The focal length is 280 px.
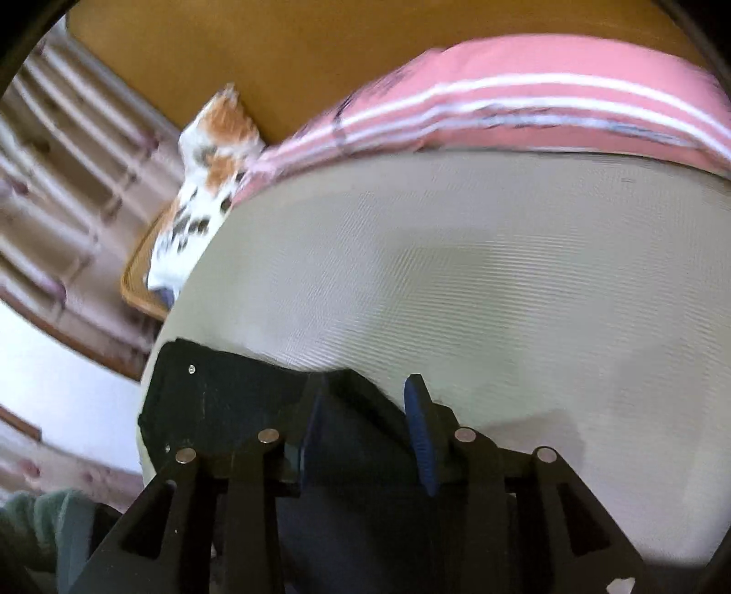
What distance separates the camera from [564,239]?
15.7 cm

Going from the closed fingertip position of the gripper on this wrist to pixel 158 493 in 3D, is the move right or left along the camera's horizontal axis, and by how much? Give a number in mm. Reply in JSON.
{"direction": "left", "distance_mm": 56}

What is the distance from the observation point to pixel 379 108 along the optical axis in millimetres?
255

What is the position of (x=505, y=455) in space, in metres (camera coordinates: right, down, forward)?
(0.045, 0.045, 0.071)

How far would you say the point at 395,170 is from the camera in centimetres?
29.7

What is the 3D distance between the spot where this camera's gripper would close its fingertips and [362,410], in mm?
54

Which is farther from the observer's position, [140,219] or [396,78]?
[140,219]

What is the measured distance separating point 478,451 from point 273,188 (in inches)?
21.63

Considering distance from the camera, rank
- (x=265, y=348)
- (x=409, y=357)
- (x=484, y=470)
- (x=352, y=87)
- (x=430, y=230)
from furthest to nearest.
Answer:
(x=352, y=87), (x=265, y=348), (x=430, y=230), (x=409, y=357), (x=484, y=470)

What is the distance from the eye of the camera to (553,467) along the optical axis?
0.06 meters

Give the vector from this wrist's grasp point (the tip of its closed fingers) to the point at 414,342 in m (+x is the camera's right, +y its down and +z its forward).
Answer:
(0.034, -0.015, 0.058)

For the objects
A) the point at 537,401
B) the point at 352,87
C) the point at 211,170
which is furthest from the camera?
the point at 211,170

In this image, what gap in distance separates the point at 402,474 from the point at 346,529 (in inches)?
2.11

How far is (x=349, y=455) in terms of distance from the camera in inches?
6.23

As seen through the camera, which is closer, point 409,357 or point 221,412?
point 409,357

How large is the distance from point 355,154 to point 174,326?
452 mm

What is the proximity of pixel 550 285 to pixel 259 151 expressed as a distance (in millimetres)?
742

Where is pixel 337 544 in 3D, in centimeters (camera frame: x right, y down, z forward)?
(-1.6, 14.9, 13.2)

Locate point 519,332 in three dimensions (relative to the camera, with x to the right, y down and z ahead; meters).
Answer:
(0.094, 0.014, 0.151)

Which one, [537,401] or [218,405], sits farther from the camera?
[218,405]

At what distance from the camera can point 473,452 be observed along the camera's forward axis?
6.9cm

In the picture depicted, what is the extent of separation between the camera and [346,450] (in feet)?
0.53

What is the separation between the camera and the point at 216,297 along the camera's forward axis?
397mm

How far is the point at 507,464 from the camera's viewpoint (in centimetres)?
6.8

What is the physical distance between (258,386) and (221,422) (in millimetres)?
57

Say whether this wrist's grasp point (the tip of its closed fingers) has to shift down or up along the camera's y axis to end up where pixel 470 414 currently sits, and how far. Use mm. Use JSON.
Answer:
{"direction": "down", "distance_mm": 23}

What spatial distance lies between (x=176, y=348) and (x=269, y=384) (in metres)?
0.18
